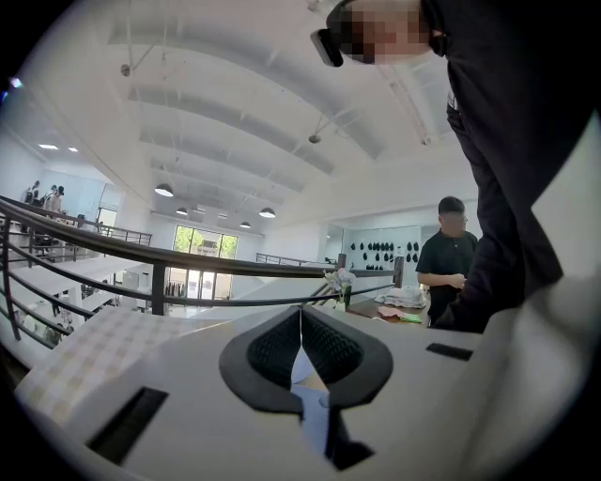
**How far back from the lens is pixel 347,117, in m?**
2.134 m.

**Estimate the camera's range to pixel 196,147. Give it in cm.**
312.5 cm.

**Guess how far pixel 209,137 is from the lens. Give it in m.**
2.872 m.

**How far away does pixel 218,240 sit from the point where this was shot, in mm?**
6543 mm.

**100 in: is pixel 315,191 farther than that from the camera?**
Yes.

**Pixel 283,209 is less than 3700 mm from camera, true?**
No.

